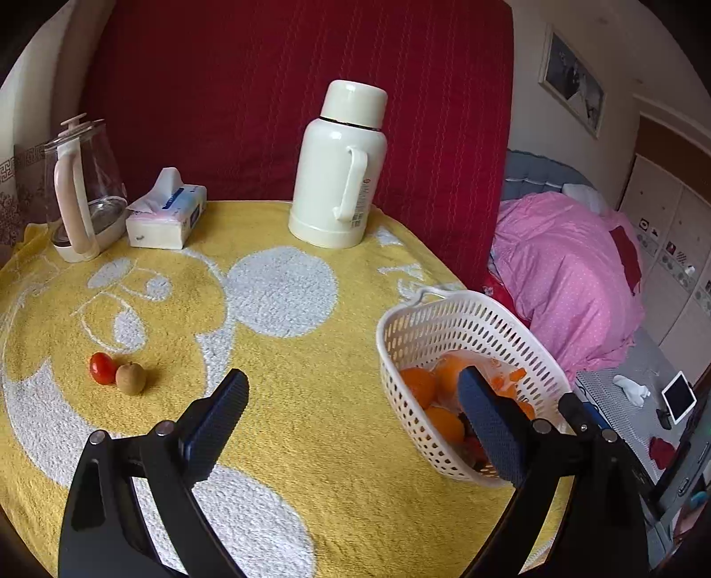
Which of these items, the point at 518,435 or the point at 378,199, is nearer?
the point at 518,435

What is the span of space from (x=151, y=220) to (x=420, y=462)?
0.406 metres

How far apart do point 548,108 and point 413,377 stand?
2.097 meters

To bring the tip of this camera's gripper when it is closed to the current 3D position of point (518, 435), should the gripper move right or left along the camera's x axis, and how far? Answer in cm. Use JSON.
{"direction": "right", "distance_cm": 5.0}

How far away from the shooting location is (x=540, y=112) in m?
1.178

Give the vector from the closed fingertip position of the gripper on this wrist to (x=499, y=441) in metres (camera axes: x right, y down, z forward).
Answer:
(0.048, 0.014, -0.060)

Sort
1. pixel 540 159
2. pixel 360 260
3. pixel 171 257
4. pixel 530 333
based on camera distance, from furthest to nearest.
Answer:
1. pixel 540 159
2. pixel 360 260
3. pixel 171 257
4. pixel 530 333

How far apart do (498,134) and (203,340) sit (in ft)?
4.223

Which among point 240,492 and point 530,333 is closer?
point 240,492

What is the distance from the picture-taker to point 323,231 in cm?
38.7

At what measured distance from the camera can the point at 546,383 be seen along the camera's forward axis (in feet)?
0.675

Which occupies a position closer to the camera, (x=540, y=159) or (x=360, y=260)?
(x=360, y=260)

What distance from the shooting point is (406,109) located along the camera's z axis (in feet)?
2.628

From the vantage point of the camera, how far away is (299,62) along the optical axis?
2.067 ft

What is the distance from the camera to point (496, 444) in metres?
0.071

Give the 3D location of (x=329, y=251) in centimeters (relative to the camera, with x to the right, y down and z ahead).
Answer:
(-3.3, -5.9, 38.8)

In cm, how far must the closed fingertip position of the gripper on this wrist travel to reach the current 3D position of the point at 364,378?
11.8

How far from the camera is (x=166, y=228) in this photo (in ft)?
0.959

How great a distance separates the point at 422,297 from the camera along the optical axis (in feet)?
0.784

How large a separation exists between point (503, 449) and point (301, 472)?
5.86 inches

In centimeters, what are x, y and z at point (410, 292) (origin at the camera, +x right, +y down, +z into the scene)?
(7.6, -0.1, 35.7)

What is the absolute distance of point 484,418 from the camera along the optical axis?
8.4 centimetres

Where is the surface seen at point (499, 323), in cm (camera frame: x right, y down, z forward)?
(15.5, 3.1, 25.9)

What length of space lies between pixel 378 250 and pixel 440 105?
0.806 m

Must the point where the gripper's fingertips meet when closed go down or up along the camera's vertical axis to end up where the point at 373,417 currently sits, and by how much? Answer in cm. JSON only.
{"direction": "down", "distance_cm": 6.8}

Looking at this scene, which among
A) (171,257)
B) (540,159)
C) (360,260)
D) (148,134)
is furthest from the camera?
(540,159)

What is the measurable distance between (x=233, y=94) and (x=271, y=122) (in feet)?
0.541
